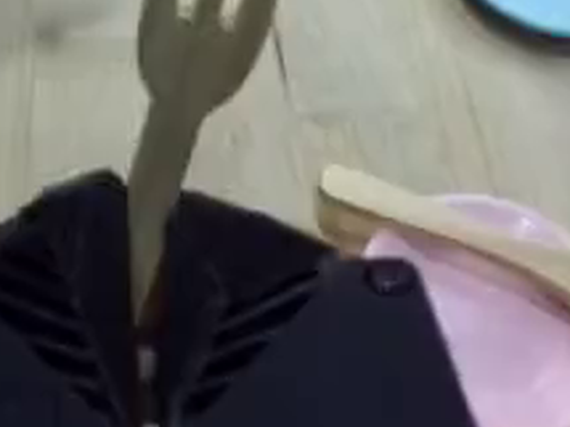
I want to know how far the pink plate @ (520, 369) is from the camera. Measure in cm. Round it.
The camera is 30 centimetres from the pink plate @ (520, 369).
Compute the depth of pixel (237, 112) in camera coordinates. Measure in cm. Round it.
Its depth is about 34 centimetres.
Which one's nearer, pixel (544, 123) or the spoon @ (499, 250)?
Going with the spoon @ (499, 250).
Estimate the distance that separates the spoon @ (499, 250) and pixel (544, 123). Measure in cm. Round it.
Approximately 7 centimetres.
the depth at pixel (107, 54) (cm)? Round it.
That's 34 centimetres.
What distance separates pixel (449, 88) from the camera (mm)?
Maybe 361 millimetres.
